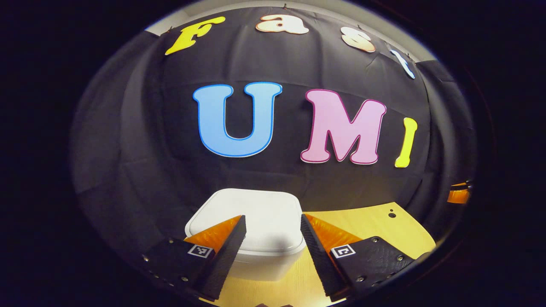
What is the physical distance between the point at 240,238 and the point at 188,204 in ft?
2.430

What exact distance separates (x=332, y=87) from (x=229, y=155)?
504 millimetres

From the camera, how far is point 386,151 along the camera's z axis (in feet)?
1.546

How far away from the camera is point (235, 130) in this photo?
0.489 metres

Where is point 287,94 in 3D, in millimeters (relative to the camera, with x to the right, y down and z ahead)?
(52, -252, 444)

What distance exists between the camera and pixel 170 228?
540 millimetres

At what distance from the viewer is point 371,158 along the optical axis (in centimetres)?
49.1

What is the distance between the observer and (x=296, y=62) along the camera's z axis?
396mm

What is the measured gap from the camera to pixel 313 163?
531mm

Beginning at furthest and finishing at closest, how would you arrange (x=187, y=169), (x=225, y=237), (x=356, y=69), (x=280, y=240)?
(x=187, y=169), (x=356, y=69), (x=280, y=240), (x=225, y=237)

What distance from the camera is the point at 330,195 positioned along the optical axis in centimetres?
58.5

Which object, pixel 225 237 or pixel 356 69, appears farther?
pixel 356 69

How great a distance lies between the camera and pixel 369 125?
1.459 ft

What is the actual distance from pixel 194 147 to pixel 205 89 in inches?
10.88

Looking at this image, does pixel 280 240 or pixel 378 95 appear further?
pixel 378 95

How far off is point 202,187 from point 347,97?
2.616 ft

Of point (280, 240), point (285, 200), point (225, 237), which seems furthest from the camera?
point (285, 200)

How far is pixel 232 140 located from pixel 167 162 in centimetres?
40.0

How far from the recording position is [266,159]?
0.534m

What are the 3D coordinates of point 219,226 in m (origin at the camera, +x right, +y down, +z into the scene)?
(-0.055, 0.082, 0.117)

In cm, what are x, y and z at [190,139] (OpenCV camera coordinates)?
(-34.9, -8.1, 50.3)

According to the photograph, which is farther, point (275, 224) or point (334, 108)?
point (334, 108)

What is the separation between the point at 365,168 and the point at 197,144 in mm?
745
